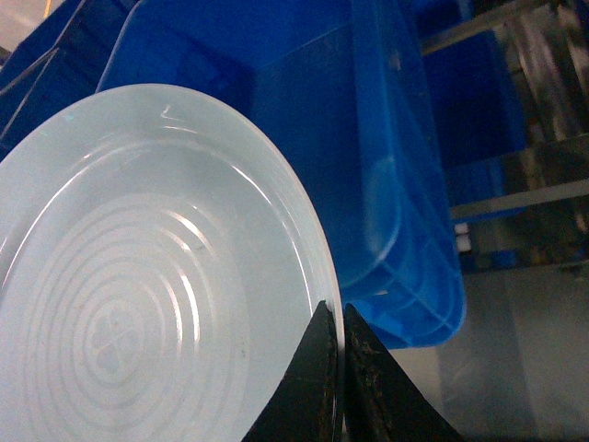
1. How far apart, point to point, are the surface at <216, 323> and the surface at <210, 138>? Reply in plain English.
Just about 6.3 cm.
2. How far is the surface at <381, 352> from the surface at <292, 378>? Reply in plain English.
Estimated: 2.0 cm.
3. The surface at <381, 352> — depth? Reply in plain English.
It's roughly 7.8 cm from the lens.
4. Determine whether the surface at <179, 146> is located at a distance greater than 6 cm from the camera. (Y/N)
Y
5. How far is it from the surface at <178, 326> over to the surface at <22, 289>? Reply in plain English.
roughly 7.6 cm
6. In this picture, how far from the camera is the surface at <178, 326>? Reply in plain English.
The surface at <178, 326> sits about 12.6 cm away.
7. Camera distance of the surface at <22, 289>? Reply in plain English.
14.9 cm.
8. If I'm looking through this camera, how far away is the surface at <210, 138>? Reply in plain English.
About 12.7 cm from the camera.
